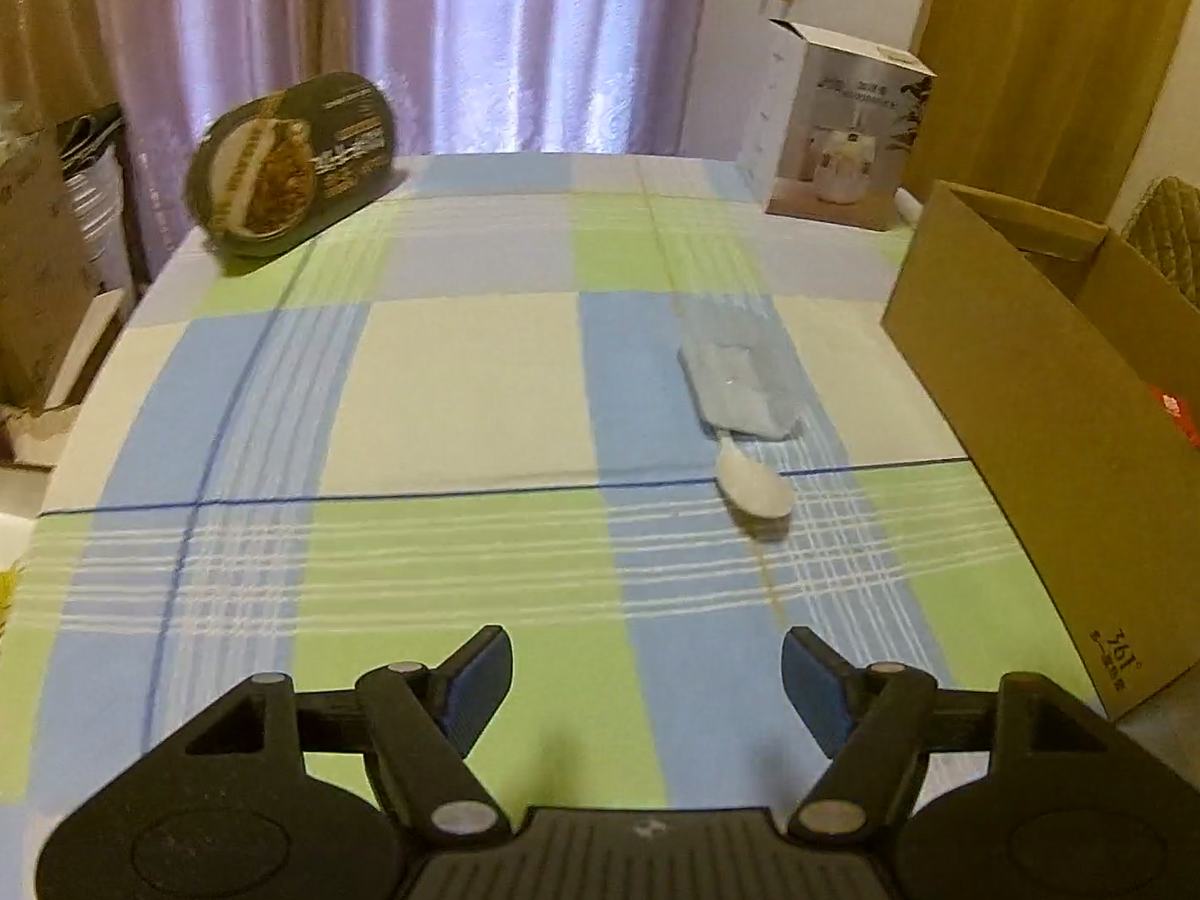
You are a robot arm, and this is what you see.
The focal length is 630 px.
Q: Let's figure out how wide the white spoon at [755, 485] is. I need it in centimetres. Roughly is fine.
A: 5 centimetres
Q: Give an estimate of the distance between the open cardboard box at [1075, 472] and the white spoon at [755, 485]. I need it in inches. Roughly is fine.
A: 7 inches
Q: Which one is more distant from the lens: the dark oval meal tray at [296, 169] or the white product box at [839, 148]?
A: The white product box
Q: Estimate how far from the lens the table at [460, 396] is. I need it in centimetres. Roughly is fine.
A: 34 centimetres
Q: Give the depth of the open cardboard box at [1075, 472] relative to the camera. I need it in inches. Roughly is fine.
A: 11 inches
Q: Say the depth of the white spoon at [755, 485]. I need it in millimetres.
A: 324 millimetres
